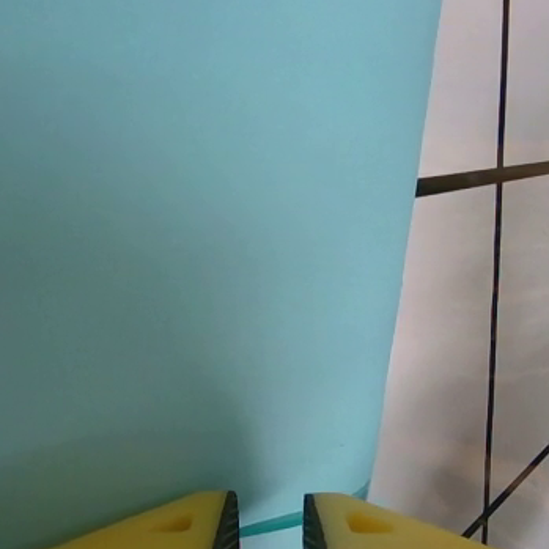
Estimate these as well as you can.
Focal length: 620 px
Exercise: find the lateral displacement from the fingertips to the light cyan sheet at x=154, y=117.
15mm left.

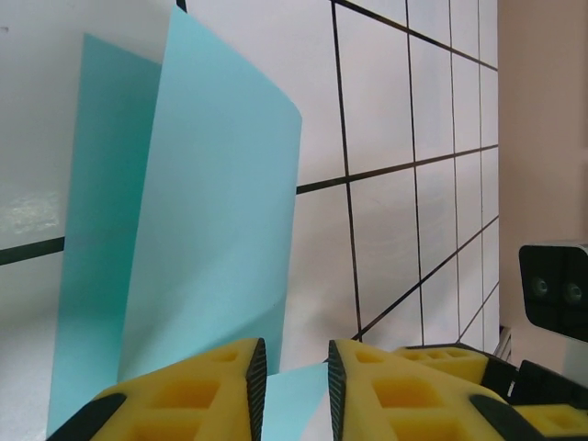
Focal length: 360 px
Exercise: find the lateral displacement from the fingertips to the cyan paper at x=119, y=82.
57mm left.

